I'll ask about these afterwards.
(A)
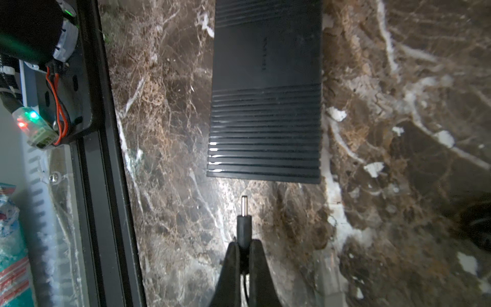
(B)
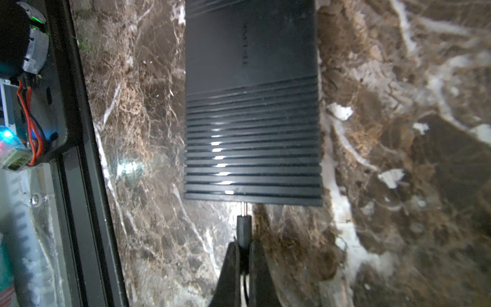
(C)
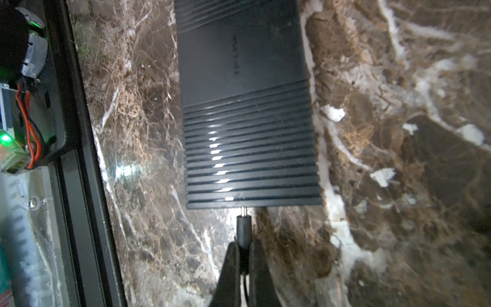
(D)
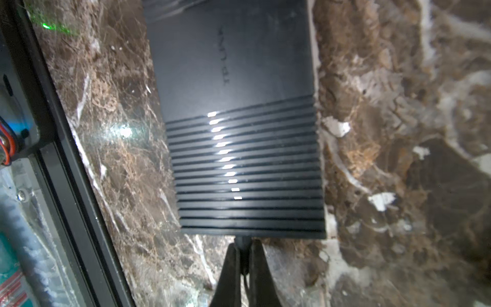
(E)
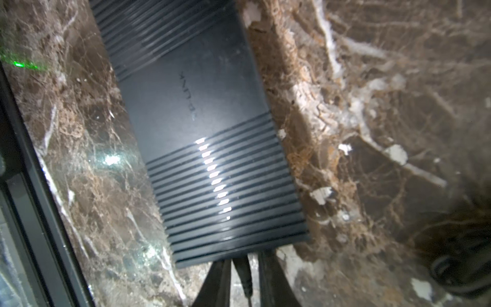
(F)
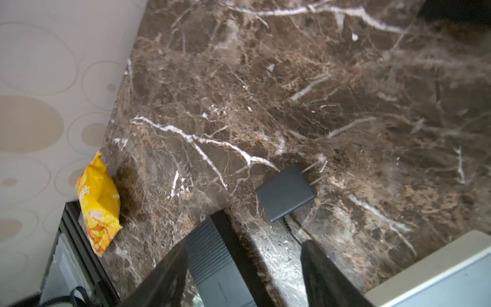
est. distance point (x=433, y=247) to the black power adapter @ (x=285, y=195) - 115 millimetres
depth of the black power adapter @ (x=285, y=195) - 160 millimetres
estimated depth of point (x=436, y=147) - 134 millimetres
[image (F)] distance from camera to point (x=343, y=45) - 167 millimetres
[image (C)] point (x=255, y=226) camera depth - 105 millimetres
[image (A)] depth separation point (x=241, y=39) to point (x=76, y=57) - 56 millimetres
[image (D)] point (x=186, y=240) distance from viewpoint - 118 millimetres
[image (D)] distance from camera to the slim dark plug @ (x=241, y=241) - 85 millimetres
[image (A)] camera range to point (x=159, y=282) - 141 millimetres
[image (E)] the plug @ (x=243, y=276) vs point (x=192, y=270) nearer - The plug @ (x=243, y=276)
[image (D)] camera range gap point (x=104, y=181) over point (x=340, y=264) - 42 millimetres
